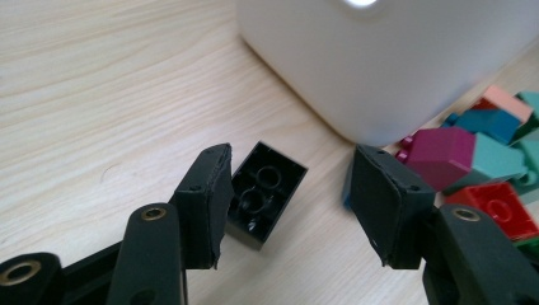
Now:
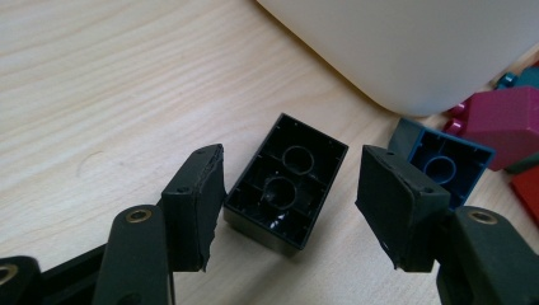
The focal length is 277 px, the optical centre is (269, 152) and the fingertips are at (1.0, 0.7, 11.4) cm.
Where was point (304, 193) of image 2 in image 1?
[273, 203]
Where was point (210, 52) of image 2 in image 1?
[209, 87]
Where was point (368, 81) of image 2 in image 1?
[332, 117]
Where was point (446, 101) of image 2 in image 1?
[392, 135]
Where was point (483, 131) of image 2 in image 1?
[420, 161]
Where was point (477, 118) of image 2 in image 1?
[418, 150]
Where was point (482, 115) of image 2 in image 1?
[421, 147]
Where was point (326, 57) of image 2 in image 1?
[301, 95]
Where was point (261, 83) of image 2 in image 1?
[249, 114]
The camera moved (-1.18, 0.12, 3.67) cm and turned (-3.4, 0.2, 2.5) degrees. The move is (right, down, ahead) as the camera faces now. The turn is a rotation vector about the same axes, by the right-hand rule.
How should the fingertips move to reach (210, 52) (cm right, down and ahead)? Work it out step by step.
Match in image 1: (209, 87)
Lens distortion: small
Without the rotation = (209, 87) rotated by (3.4, -0.2, -2.5) degrees = (204, 72)
Shift in y = 72 − 52 = 20 px
Pixels from centre = 72 − 152 = -80 px
Depth = (focal length × move down − pixels from centre × move ahead) / shift = (277 × 0.12 − (-80) × 3.67) / 20 = (33.24 − (-293.6)) / 20 = 326.84 / 20 = 16.3 cm
Right of the camera = (x − centre x) × depth / focal length = (210 − 269) × 16.3 / 277 = -3.5 cm
Down from the camera = (y − centre y) × depth / focal length = (52 − 152) × 16.3 / 277 = -5.9 cm
Offset = (right, down, depth) − fingertips = (-3.5, -5.9, 16.3) − (1.0, 0.7, 11.4) = (-4.5, -6.6, 4.9) cm
Between the fingers? no
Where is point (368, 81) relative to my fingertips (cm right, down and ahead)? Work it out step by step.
Match in image 1: (332, 117)
Lens distortion: small
Without the rotation = (332, 117) rotated by (3.4, -0.2, -2.5) degrees = (330, 97)
Shift in x = 330 − 368 = -38 px
Pixels from centre = 330 − 269 = 61 px
Depth = (focal length × move right − pixels from centre × move ahead) / shift = (277 × (-1.18) − 61 × 3.67) / (-38) = (-326.86 − 223.87) / (-38) = -550.73 / (-38) = 14.5 cm
Right of the camera = (x − centre x) × depth / focal length = (368 − 269) × 14.5 / 277 = 5.2 cm
Down from the camera = (y − centre y) × depth / focal length = (81 − 152) × 14.5 / 277 = -3.7 cm
Offset = (right, down, depth) − fingertips = (5.2, -3.7, 14.5) − (1.0, 0.7, 11.4) = (4.2, -4.4, 3.1) cm
Between the fingers? no
